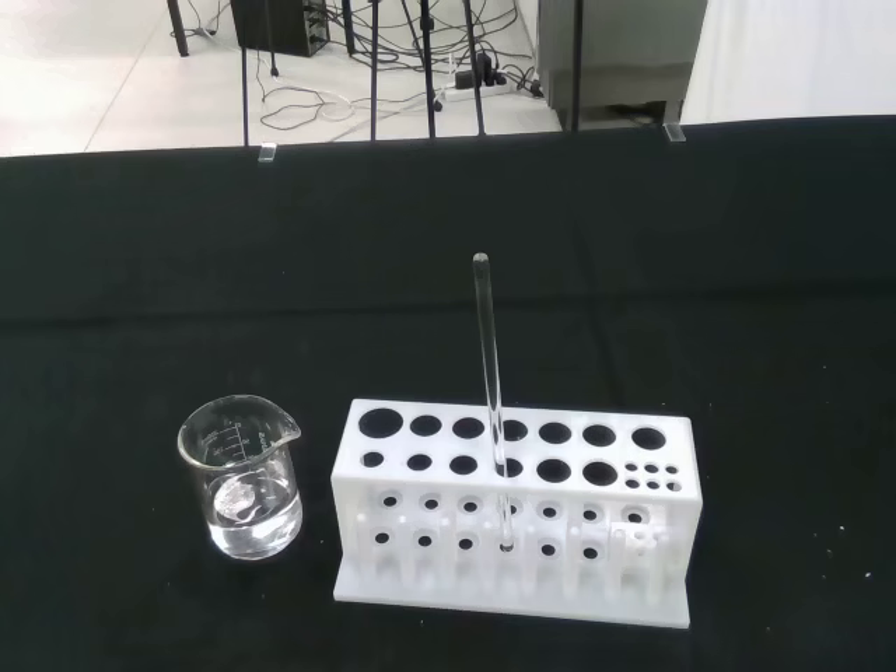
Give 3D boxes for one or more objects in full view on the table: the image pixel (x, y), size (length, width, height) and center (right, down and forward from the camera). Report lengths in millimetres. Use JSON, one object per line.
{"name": "white test tube rack", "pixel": [595, 515], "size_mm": [225, 99, 90], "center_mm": [44, 115, 564]}
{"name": "glass beaker", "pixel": [235, 450], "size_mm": [69, 68, 99], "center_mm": [-136, 98, 585]}

